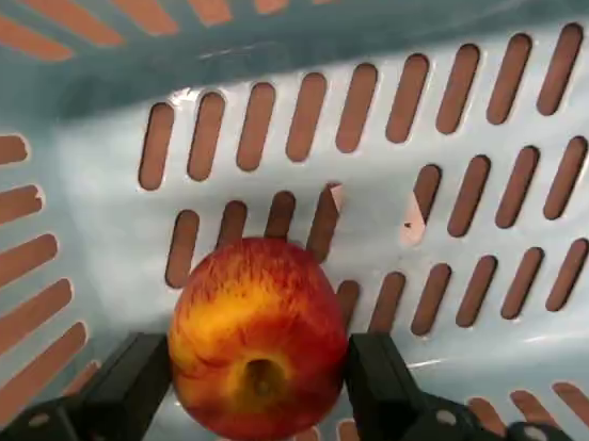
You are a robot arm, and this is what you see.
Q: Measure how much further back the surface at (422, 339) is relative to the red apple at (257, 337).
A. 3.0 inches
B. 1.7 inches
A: A. 3.0 inches
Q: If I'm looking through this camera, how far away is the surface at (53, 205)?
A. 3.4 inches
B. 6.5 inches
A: B. 6.5 inches
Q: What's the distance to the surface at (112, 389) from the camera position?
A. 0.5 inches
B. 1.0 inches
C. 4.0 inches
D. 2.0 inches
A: C. 4.0 inches
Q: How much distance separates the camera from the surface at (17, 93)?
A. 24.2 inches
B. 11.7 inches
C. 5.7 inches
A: C. 5.7 inches
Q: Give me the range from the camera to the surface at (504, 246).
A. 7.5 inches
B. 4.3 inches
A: A. 7.5 inches
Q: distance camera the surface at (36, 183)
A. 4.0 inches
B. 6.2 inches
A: B. 6.2 inches
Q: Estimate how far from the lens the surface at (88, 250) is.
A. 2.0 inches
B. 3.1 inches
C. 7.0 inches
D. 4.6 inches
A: C. 7.0 inches
